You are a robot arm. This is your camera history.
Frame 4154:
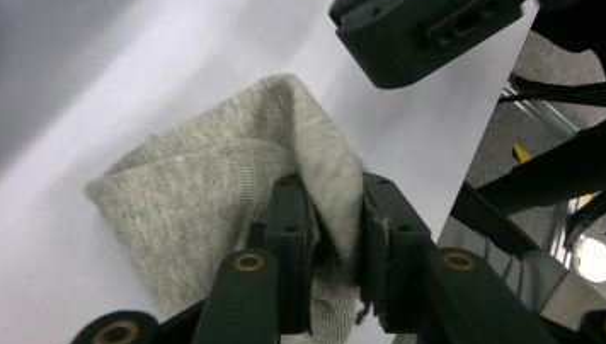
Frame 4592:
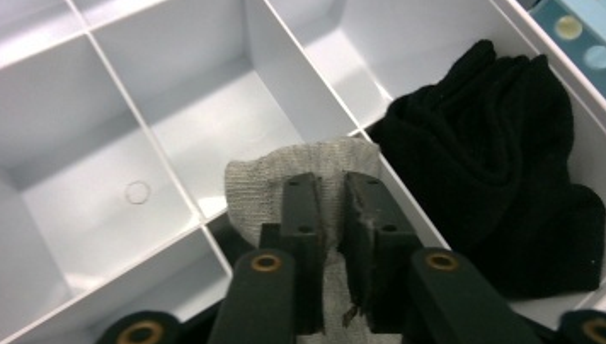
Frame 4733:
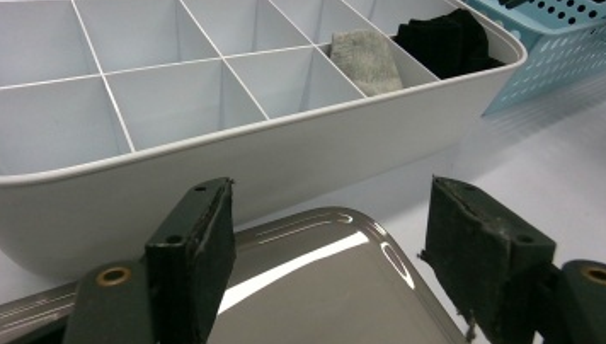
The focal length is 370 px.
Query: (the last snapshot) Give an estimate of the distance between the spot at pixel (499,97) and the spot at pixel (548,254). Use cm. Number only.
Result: 27.3
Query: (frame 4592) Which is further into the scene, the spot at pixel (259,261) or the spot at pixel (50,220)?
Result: spot at pixel (50,220)
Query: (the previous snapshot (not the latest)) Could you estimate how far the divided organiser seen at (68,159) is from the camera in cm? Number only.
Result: 16.7
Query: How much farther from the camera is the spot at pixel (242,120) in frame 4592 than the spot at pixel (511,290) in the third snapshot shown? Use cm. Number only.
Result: 11.1
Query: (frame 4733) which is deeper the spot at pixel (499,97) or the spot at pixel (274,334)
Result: spot at pixel (499,97)
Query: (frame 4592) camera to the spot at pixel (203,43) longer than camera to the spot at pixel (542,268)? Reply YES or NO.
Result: YES
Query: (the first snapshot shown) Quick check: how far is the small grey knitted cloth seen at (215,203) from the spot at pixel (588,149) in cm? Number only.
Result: 36.1
